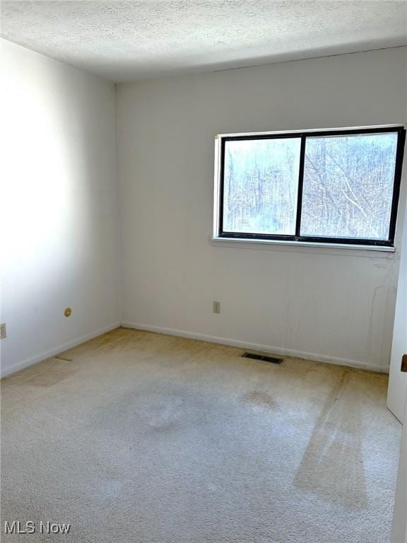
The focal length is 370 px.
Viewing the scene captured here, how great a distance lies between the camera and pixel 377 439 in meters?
2.22

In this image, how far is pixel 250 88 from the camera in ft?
10.8

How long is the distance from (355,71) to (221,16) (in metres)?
1.23

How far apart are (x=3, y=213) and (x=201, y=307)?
6.41 feet

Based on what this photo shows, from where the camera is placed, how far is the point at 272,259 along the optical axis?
3.41 metres

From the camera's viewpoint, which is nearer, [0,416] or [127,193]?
[0,416]

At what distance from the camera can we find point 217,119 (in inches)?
136

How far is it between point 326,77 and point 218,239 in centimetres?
162

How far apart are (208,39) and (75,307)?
2554 mm

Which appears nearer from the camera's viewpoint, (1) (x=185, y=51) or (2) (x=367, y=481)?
(2) (x=367, y=481)

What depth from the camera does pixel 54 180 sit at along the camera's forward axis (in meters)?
3.27

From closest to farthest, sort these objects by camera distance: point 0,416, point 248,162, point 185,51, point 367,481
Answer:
1. point 367,481
2. point 0,416
3. point 185,51
4. point 248,162

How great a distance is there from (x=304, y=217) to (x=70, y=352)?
8.06ft

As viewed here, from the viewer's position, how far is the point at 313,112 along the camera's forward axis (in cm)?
309

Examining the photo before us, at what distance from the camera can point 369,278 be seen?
307 cm

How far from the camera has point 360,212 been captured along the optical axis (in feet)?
10.1

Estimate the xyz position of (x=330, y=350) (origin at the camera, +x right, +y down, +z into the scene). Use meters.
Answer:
(1.12, 0.70, 3.30)

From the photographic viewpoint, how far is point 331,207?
3174 millimetres

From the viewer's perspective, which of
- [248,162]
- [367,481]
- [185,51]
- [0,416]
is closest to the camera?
[367,481]

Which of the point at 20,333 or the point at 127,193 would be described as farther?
the point at 127,193

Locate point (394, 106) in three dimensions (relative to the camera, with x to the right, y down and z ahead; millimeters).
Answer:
(1450, -1251, 2828)

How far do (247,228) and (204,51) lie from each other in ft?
4.96

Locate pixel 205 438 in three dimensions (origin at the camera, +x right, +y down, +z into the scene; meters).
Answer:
(0.01, 0.98, 2.20)
